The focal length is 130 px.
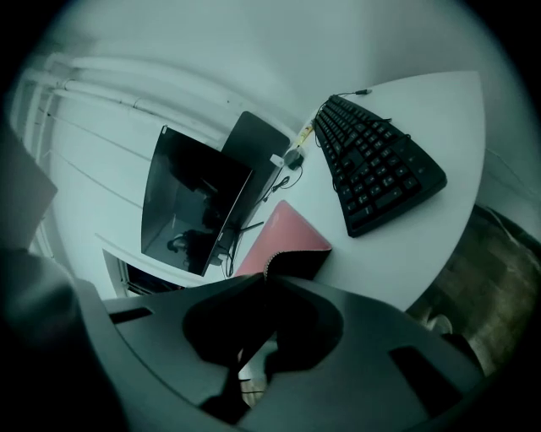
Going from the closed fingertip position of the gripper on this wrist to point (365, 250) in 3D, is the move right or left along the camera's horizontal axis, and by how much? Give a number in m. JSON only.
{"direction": "right", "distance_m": 0.136}

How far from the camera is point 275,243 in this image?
1.128ft

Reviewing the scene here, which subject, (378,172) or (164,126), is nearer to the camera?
(378,172)

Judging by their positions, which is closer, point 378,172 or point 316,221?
point 378,172

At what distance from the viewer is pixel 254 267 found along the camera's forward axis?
1.283ft

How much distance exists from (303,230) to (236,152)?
424 mm

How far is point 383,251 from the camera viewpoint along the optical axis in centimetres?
12.0

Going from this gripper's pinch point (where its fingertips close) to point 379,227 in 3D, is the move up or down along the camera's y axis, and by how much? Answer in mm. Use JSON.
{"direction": "up", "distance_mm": 33}

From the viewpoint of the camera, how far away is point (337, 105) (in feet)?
0.860

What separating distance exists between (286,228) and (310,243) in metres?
0.099

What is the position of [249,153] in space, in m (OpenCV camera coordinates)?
(-0.078, -0.247, 0.511)

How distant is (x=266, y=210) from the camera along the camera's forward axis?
495 mm

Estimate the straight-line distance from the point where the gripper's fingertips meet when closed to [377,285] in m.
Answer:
0.138

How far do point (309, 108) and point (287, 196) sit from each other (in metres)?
0.520

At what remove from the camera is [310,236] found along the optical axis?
24.3 cm

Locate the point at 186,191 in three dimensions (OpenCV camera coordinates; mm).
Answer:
(-302, -75, 424)

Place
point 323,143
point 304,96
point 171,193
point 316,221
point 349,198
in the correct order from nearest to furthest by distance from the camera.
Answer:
1. point 349,198
2. point 316,221
3. point 323,143
4. point 171,193
5. point 304,96

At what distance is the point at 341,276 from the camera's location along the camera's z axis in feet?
0.511

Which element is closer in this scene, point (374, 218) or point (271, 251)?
point (374, 218)

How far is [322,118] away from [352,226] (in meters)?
0.356

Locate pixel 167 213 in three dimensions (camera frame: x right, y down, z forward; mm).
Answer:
(-408, 7, 443)

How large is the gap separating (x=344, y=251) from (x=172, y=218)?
0.584 metres

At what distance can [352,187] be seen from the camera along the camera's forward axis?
0.548 feet

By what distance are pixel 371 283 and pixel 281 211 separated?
0.301 metres

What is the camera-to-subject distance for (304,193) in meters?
0.319

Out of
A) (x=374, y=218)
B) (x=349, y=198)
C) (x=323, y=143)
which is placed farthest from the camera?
(x=323, y=143)

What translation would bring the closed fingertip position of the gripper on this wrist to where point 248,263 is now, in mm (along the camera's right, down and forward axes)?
(-62, 133, 332)
